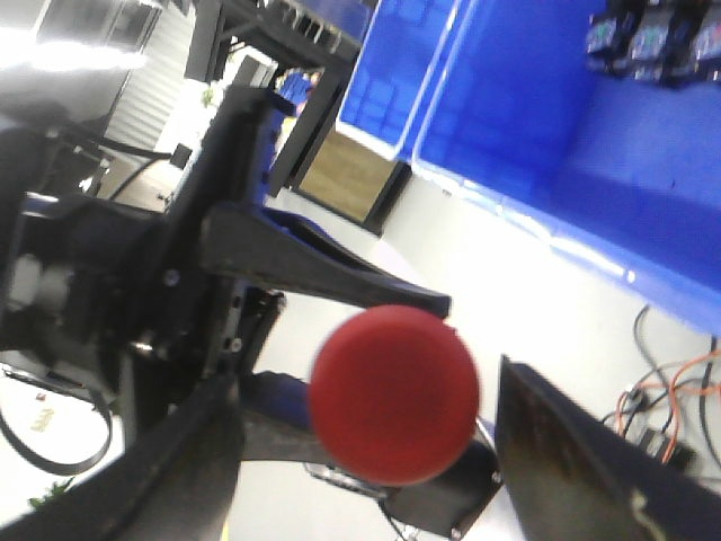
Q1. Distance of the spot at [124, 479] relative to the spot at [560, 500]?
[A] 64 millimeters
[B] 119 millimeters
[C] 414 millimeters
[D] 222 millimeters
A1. [A]

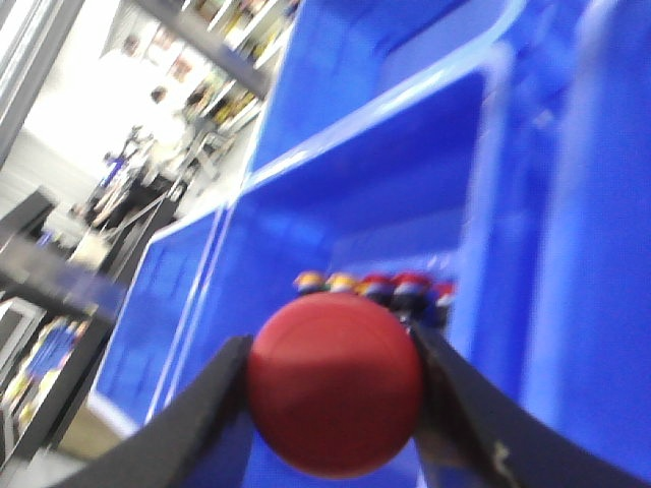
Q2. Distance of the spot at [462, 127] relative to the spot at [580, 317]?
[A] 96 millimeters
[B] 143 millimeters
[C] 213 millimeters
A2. [C]

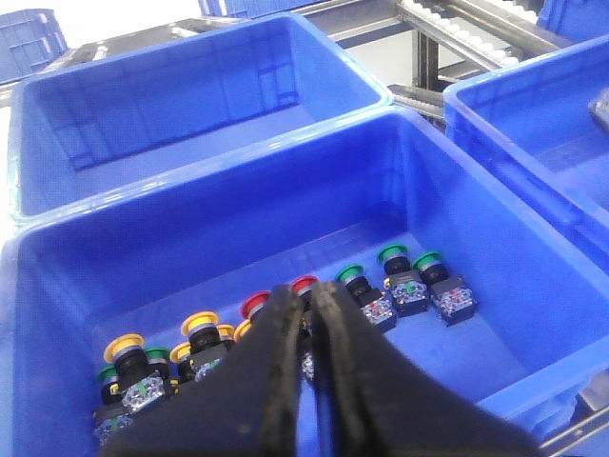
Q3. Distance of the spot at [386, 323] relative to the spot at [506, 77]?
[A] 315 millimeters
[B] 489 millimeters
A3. [A]

